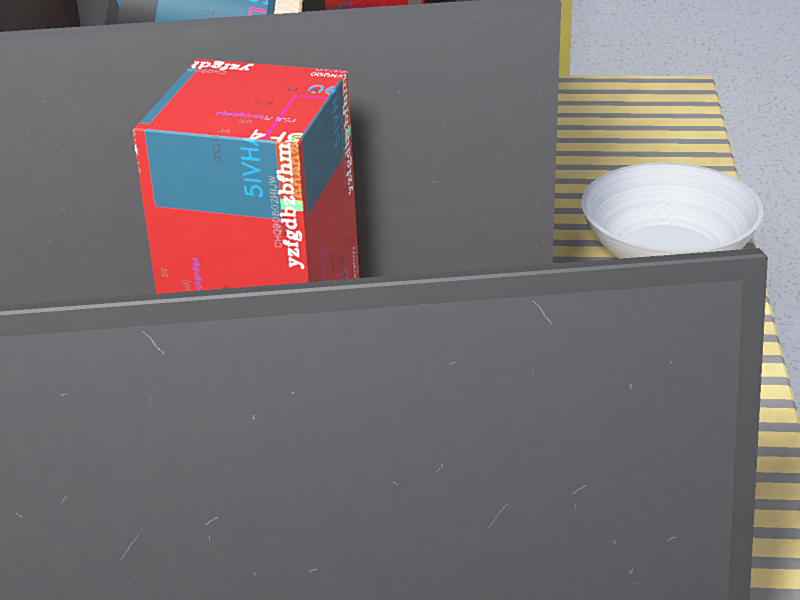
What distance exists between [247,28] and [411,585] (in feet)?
0.952

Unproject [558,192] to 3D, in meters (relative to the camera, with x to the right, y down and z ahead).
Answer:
(0.110, -0.075, 0.994)

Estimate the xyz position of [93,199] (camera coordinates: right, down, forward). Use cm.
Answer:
(-15.8, -5.2, 73.7)

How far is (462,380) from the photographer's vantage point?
52.4 centimetres

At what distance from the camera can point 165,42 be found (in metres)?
0.694

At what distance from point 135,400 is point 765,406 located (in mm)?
402

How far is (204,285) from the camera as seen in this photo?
656 mm

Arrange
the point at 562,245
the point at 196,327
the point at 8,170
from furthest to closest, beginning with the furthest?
1. the point at 562,245
2. the point at 8,170
3. the point at 196,327

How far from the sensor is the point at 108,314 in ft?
1.651

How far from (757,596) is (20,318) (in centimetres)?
36.8

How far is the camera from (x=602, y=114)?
1.093 m

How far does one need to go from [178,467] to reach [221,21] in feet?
0.852

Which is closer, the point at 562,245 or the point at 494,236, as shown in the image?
the point at 494,236

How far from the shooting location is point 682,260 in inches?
20.29

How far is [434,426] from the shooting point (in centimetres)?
53.0

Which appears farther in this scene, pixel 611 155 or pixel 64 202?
pixel 611 155

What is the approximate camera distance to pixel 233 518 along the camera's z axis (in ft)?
1.763
